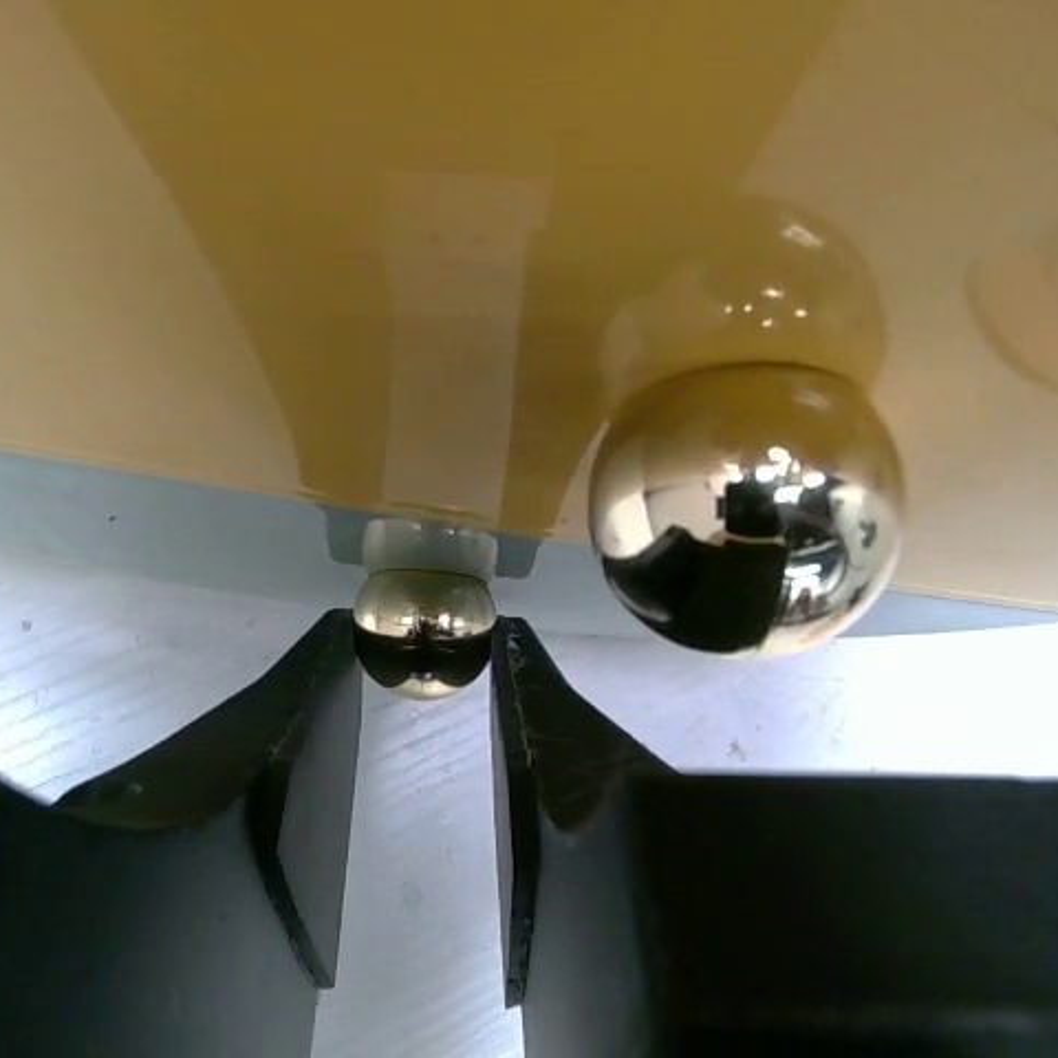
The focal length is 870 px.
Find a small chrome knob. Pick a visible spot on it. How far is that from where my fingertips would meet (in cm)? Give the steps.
Where the fingertips would meet: pixel (426, 634), depth ~ 14.9 cm
Small chrome knob: pixel (746, 483), depth ~ 8.7 cm
Forward = object depth - fingertip depth = 8.7 - 14.9 = -6.2 cm
Right of the fingertips ~ 3.5 cm
Down from the fingertips ~ -2.2 cm
Total distance = sqrt(forward**2 + right**2 + down**2) = sqrt((-6.2)**2 + 3.5**2 + (-2.2)**2) = 7.5 cm
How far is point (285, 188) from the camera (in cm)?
7.9
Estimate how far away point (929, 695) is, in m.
0.24
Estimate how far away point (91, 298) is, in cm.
9.5
